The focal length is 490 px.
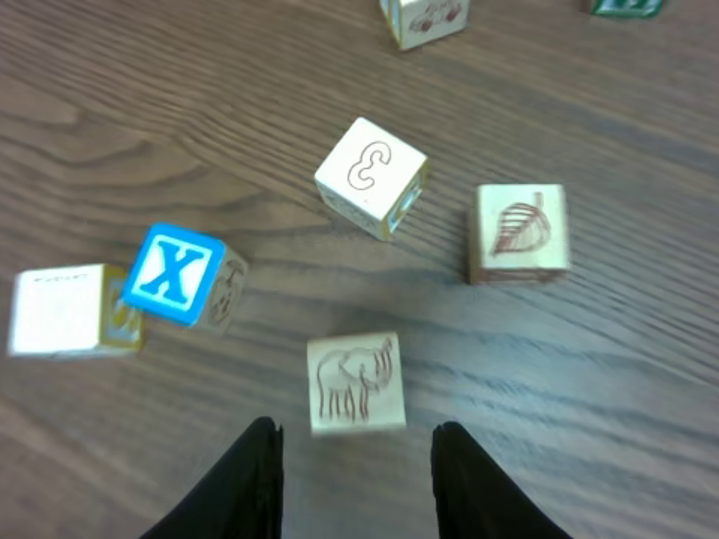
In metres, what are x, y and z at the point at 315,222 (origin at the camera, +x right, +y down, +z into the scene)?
(-0.018, -0.020, 0.202)

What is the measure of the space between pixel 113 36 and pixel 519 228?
0.21m

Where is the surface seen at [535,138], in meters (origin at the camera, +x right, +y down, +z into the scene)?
(0.075, -0.055, 0.203)

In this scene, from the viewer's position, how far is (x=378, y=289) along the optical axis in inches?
7.61

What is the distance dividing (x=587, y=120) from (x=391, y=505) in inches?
6.82

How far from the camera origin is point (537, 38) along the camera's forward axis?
0.21m

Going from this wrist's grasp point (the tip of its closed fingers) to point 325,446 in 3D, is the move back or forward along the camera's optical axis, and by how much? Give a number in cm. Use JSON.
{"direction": "forward", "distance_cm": 8.6}

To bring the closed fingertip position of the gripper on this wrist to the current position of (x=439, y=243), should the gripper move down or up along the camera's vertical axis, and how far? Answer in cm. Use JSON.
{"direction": "up", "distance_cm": 4.5}

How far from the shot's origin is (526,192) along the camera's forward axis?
6.54 inches

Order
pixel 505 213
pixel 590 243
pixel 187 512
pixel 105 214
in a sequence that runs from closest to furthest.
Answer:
pixel 187 512 → pixel 505 213 → pixel 590 243 → pixel 105 214

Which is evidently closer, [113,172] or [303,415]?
[303,415]

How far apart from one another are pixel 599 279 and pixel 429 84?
10.9cm

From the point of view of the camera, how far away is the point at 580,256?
189 millimetres

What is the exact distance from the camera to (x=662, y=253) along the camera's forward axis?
18.7 centimetres

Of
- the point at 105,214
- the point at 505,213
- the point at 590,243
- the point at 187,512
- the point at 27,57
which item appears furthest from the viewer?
the point at 27,57

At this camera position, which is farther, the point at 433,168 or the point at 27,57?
the point at 27,57

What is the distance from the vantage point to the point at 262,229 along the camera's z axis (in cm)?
20.3

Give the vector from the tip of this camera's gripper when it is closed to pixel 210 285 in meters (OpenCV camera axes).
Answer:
(-0.053, -0.029, 0.073)

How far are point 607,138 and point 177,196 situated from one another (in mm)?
184

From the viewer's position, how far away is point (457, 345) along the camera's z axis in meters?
0.19

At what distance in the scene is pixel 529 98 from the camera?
20.7 cm

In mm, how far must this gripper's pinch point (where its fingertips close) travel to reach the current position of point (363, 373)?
61

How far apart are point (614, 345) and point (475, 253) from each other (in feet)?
0.21

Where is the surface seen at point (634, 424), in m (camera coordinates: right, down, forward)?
(0.100, 0.057, 0.174)

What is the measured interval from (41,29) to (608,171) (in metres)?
0.27

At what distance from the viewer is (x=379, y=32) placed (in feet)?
0.72
